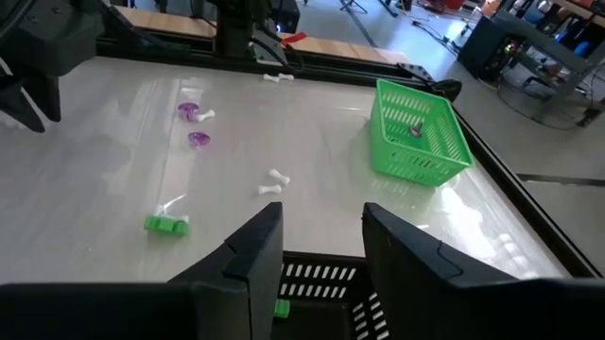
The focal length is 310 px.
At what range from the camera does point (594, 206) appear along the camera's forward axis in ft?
6.48

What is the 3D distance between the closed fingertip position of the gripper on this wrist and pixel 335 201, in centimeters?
22.9

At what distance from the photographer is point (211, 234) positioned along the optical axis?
0.27 meters

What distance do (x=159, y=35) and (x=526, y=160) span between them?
8.396ft

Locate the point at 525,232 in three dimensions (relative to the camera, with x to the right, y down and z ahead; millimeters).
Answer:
(277, 81, 375)

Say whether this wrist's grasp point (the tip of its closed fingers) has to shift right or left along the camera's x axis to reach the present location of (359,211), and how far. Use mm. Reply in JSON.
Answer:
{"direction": "right", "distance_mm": 53}

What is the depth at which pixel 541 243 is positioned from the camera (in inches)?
14.50

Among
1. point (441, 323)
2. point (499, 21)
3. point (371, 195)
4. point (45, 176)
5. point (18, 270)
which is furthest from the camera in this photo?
point (499, 21)

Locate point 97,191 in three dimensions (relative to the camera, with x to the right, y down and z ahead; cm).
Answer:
(-18.3, 2.2, 27.5)

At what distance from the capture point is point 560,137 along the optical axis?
8.590ft

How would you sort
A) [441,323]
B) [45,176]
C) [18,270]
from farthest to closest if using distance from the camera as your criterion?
1. [45,176]
2. [18,270]
3. [441,323]

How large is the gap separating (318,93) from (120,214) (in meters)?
0.33

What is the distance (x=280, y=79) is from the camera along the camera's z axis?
49.2 centimetres

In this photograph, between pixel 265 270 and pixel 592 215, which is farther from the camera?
pixel 592 215

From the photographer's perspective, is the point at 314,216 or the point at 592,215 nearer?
the point at 314,216

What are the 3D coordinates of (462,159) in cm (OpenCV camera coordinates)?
(19.4, -1.0, 36.7)

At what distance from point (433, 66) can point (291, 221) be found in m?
3.16

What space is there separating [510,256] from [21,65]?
51.2cm

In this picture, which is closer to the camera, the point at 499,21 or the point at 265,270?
the point at 265,270

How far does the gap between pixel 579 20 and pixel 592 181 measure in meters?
1.44

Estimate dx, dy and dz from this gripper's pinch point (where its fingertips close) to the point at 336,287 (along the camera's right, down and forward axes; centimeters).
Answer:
(1.7, 7.7, 13.4)

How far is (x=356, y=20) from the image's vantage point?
3.43m

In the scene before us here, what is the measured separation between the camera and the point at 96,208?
0.26 m

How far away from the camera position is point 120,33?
0.42 meters

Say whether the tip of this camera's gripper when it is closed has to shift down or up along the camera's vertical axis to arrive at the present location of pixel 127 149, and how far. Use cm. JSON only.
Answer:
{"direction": "up", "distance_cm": 3.7}

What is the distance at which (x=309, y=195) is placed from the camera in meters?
0.33

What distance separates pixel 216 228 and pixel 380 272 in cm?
21.4
